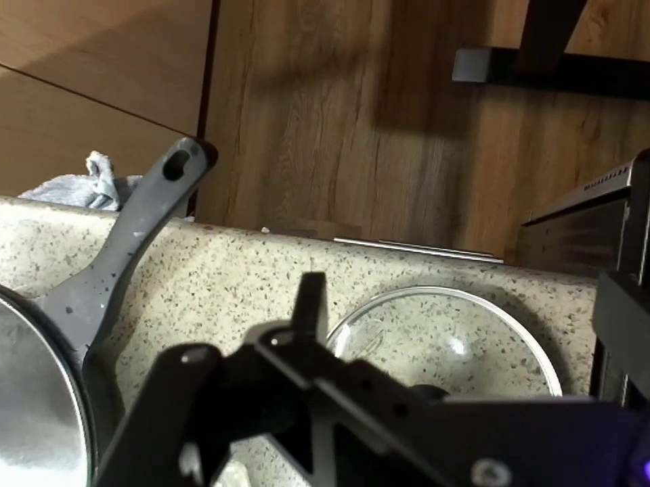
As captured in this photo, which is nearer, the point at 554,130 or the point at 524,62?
the point at 524,62

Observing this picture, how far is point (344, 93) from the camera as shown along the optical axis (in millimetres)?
1290

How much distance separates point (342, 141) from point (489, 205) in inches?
16.19

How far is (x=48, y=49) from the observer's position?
857 mm

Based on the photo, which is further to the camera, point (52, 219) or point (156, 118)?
point (156, 118)

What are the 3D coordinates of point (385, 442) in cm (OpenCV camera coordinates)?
(1.0, 3.2, 7.8)

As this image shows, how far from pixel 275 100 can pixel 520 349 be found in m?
1.124

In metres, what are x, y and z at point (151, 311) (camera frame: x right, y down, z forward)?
(-0.149, 0.059, 0.446)

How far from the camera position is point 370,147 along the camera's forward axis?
1.269 meters

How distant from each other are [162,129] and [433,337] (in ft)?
3.188

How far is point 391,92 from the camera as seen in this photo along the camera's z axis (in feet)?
4.098

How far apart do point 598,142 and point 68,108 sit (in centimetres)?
108.9

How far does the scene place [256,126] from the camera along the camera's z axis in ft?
4.444

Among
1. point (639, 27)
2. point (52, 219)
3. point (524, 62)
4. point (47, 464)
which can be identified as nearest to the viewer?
point (47, 464)

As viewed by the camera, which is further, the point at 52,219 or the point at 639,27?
the point at 639,27

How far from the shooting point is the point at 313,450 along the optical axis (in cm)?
10.0

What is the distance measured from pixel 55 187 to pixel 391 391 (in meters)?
0.578

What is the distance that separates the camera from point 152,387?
10.2 cm

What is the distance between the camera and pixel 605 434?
0.084 metres

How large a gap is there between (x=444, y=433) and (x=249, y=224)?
1.300m

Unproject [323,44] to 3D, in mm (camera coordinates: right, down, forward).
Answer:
(-1, -519, 1302)

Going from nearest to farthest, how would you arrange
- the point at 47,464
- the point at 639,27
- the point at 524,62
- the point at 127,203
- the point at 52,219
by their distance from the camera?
1. the point at 127,203
2. the point at 47,464
3. the point at 52,219
4. the point at 524,62
5. the point at 639,27

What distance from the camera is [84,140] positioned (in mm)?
957
